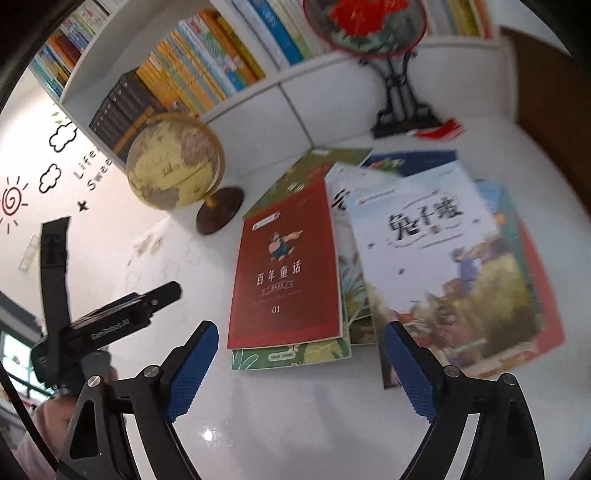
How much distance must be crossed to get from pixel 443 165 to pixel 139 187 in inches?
18.30

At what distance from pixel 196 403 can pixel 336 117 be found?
56.0cm

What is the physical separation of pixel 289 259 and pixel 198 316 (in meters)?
0.197

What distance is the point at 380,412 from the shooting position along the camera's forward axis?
0.176m

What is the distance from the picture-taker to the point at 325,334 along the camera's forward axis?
0.210 m

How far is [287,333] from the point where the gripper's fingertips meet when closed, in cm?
11.7

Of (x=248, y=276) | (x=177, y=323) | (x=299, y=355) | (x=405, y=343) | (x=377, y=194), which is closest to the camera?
(x=405, y=343)

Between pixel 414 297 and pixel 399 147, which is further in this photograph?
pixel 399 147

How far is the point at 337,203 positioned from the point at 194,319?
0.298 metres

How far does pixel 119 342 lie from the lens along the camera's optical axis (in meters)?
0.437

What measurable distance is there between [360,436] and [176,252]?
518 millimetres

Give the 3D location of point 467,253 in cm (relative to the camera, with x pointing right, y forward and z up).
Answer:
(16.7, 17.8, 0.7)

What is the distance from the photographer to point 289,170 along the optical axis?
0.438 meters

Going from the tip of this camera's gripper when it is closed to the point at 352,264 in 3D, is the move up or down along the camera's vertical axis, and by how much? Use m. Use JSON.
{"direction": "up", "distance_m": 0.032}

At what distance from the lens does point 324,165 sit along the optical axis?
15.03 inches

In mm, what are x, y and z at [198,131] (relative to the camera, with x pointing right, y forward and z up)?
(-169, 314, 219)

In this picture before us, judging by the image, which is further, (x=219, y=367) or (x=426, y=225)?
(x=219, y=367)

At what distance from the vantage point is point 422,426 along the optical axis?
0.149 m

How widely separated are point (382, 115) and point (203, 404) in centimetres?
58.0

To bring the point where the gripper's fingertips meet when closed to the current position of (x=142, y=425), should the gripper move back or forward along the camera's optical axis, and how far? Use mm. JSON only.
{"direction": "back", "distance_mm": 89}

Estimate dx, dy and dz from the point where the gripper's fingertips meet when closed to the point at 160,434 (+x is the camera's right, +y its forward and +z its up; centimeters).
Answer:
(-3.8, -9.0, -1.1)

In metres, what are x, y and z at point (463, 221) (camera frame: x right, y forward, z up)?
(0.175, 0.192, 0.042)

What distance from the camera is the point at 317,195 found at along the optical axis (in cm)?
30.5

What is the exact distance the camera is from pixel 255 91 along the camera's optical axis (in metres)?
0.339

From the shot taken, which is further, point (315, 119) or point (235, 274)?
point (315, 119)

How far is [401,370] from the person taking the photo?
8.4 cm

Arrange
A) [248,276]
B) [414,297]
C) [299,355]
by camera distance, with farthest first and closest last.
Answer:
[248,276] > [299,355] > [414,297]
